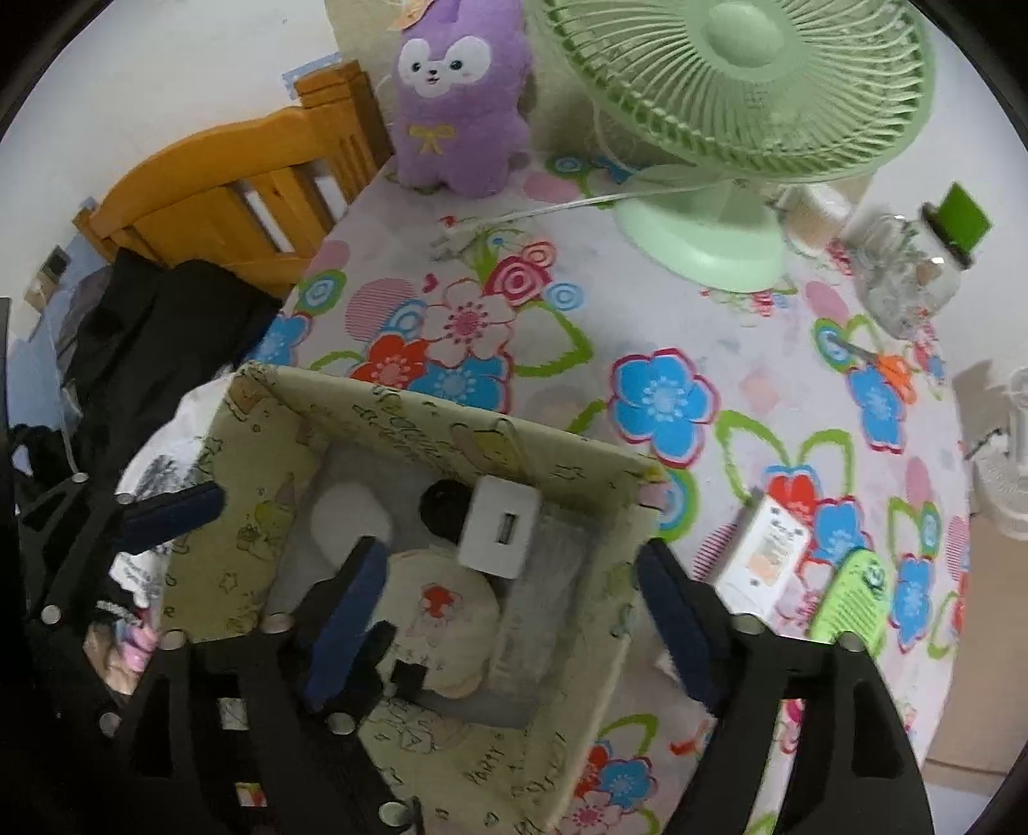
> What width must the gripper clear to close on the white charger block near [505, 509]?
2.7 cm
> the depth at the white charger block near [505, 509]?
16.0 cm
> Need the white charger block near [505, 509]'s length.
3.9 cm
